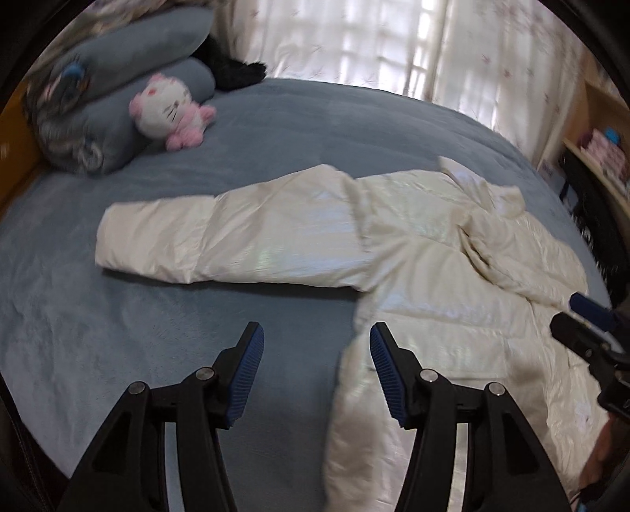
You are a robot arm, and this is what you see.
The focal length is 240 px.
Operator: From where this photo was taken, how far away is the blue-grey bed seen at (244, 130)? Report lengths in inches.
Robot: 20.7 inches
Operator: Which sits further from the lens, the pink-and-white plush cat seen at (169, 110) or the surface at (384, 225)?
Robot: the pink-and-white plush cat seen at (169, 110)
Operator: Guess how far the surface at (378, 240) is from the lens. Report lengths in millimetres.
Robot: 274 millimetres
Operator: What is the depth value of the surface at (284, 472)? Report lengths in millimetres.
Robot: 166 millimetres
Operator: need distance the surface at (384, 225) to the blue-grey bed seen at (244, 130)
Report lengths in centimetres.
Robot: 45.2 centimetres
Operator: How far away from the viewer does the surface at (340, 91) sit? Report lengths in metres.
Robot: 0.816 metres
